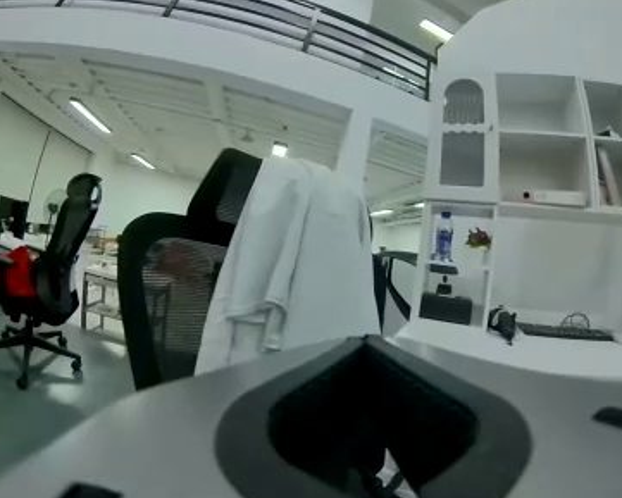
How far is the surface at (x=142, y=85) from me, looking through this camera? 2.68m
0.6m: is the surface at (x=516, y=7) farther than that from the camera? (yes/no) Yes
What's the camera depth reading for the surface at (x=309, y=209)? 0.43m
Pick the nearer of the surface at (x=438, y=252) and the surface at (x=588, y=361). The surface at (x=588, y=361)
Need to know if the surface at (x=445, y=26) is further from the camera than the surface at (x=286, y=14). (yes/no) Yes
Give the 3D distance separating the surface at (x=516, y=7) and the surface at (x=309, y=209). 2.86m
